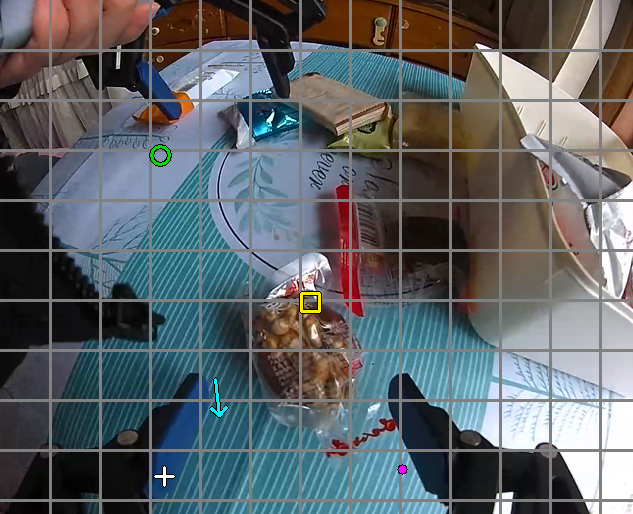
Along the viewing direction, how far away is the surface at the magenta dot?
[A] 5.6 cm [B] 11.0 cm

B

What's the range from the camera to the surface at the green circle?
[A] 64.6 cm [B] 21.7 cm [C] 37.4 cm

B

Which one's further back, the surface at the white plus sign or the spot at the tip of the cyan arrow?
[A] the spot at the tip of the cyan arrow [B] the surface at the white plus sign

A

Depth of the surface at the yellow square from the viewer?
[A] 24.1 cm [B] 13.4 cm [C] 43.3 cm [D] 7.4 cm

B

